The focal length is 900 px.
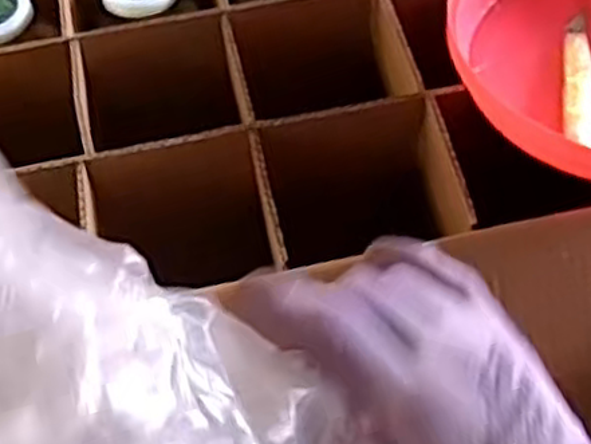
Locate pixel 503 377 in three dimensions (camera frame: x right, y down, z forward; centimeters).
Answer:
(6.7, 5.0, 29.4)

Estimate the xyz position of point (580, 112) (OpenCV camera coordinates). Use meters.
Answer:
(0.176, -0.068, 0.559)

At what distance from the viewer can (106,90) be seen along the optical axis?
0.65 m

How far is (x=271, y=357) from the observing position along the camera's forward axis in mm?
355

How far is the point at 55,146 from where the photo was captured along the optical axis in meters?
0.68

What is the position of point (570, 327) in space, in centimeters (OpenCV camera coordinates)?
(16.9, 6.5, 56.2)

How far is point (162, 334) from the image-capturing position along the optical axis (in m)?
0.27

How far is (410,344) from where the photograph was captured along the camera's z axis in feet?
0.97

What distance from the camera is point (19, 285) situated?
0.885 ft

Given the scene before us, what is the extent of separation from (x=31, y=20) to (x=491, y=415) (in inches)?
20.24

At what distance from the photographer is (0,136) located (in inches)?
26.66

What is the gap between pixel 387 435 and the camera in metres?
0.29

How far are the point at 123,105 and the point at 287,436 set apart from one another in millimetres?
425

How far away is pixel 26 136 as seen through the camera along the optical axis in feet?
2.22
